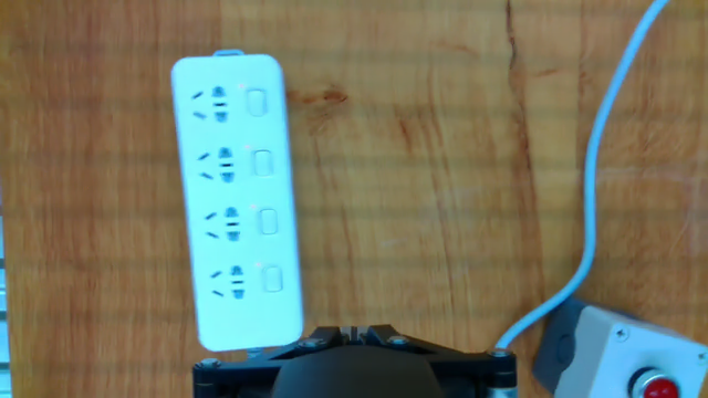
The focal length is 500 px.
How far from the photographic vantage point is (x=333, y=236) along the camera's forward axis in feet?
1.28

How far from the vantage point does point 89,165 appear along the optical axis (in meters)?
0.37

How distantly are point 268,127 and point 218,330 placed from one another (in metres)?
0.15

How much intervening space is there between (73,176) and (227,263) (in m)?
0.13

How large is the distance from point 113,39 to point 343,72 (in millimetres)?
169

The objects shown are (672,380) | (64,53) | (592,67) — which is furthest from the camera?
(592,67)

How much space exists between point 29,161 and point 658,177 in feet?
1.60

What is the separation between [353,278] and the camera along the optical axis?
39.5 centimetres

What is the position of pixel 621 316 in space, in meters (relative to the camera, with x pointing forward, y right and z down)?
(0.350, 0.183, 0.077)

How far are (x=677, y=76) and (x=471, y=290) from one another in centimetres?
23.7

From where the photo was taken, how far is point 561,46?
0.39m

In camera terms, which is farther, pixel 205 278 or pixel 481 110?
pixel 481 110

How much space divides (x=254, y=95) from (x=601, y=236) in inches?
11.59

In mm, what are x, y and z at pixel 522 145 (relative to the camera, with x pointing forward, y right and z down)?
(396, 130, -48)

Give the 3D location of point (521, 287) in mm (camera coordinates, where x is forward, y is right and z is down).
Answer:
(406, 133, 66)

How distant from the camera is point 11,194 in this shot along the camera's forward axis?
0.37 m

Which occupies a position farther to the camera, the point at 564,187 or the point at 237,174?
the point at 564,187

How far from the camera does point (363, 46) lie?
1.245ft

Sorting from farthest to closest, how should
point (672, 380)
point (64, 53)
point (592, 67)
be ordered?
point (592, 67), point (64, 53), point (672, 380)

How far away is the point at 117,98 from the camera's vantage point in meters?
0.37

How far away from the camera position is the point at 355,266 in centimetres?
39.4

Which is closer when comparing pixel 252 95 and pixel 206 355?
pixel 252 95

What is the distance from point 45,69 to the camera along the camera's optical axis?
363 mm
